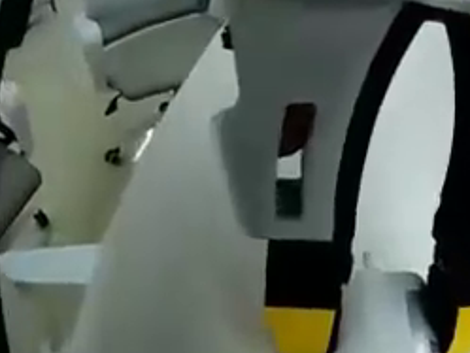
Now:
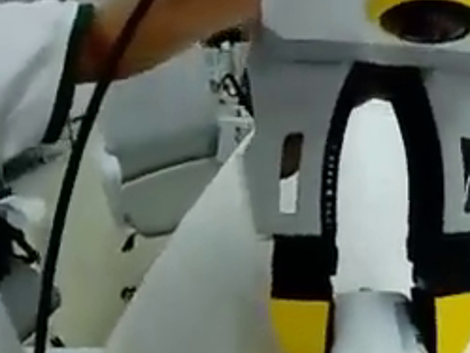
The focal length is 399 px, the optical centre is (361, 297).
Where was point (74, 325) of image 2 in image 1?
[58, 199]
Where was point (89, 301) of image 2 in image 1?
[71, 172]
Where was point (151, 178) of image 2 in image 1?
[137, 37]
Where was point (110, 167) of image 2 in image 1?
[90, 33]
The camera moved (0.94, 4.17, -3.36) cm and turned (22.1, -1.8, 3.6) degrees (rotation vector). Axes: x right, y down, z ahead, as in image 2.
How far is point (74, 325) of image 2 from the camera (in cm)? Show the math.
In image 1: (58, 199)
Lens distortion: too large to triangulate
Estimated depth ≈ 119.1 cm
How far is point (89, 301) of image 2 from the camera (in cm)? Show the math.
In image 1: (71, 172)
Lens distortion: too large to triangulate
Estimated depth ≈ 130.6 cm
